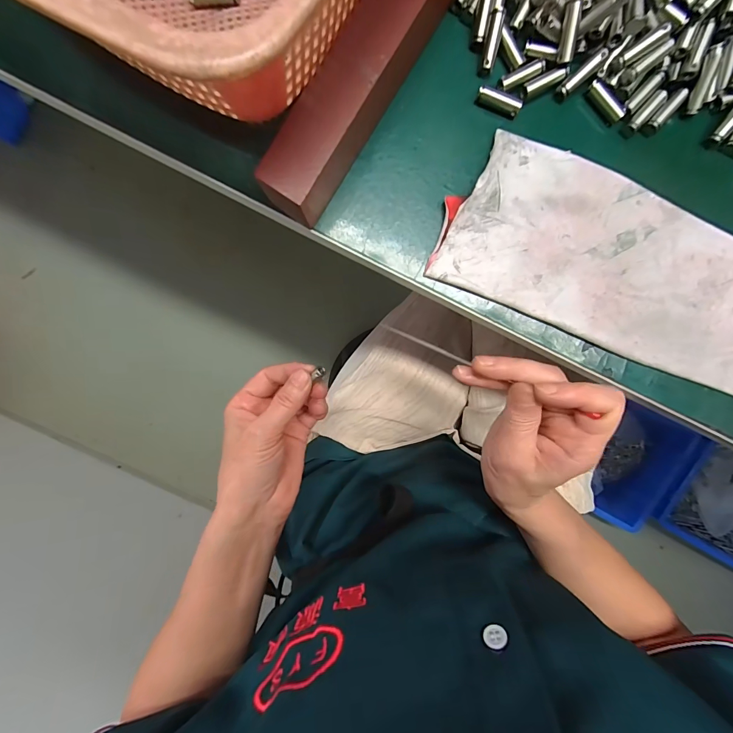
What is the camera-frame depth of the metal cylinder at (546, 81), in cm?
18.8
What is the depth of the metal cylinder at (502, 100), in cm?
18.9
